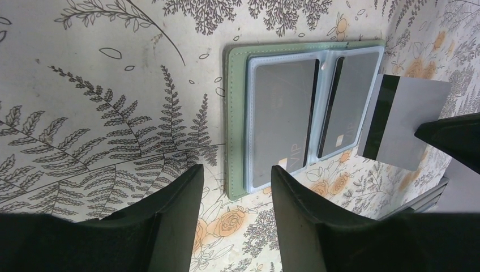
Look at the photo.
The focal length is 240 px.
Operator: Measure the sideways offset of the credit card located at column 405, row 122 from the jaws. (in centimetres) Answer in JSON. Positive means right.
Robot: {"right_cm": 14.8}
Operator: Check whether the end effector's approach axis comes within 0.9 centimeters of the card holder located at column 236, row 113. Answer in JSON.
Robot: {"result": false}
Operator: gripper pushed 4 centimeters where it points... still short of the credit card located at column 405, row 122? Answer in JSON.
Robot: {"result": true}
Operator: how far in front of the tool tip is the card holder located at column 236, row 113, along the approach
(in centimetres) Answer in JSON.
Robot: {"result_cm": 2.6}
